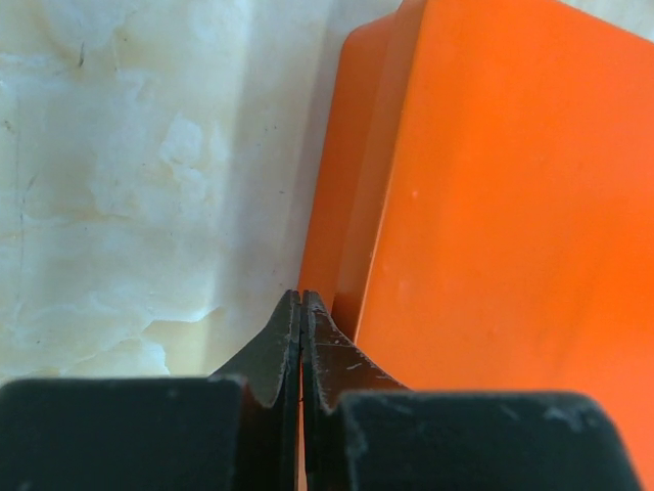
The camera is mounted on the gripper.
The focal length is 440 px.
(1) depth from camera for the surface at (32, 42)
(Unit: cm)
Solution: 13.0 centimeters
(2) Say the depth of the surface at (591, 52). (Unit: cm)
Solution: 17.7 centimeters
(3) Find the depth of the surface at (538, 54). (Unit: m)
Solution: 0.168 meters
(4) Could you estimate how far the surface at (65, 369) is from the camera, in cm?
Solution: 15.5 centimeters
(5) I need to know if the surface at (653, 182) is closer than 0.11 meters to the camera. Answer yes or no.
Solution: no
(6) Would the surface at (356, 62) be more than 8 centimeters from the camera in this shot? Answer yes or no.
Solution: yes
